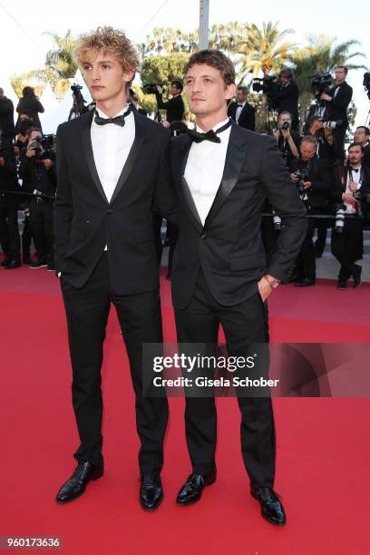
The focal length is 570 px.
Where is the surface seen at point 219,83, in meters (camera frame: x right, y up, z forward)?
(0.14, 0.77, 2.25)

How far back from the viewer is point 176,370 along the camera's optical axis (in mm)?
2459

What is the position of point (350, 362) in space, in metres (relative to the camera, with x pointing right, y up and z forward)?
(1.25, -0.64, 4.29)

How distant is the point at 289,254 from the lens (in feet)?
7.64

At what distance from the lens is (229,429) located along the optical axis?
3.19 m

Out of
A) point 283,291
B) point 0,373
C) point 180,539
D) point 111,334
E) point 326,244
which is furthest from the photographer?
point 326,244

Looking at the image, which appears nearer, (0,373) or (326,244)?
(0,373)

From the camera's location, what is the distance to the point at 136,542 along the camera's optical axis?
221 centimetres

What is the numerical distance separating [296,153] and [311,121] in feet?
2.43

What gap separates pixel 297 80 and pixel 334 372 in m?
26.5

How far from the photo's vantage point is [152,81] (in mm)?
33938

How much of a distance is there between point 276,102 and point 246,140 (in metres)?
6.96

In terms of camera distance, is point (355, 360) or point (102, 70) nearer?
point (102, 70)

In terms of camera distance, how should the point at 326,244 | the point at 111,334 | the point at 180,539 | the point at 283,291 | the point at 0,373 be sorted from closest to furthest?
the point at 180,539
the point at 0,373
the point at 111,334
the point at 283,291
the point at 326,244

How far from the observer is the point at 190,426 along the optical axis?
8.33ft

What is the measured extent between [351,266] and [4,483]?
524 centimetres

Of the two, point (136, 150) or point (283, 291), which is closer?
point (136, 150)

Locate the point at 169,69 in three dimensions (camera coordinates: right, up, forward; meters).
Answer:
(-0.94, 12.31, 33.59)

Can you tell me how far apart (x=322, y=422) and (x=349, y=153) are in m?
4.56

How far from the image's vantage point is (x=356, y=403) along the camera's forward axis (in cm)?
354

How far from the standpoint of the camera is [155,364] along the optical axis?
2473 mm

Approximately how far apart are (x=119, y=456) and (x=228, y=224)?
4.50 ft

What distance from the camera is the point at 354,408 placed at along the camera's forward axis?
3.46 meters
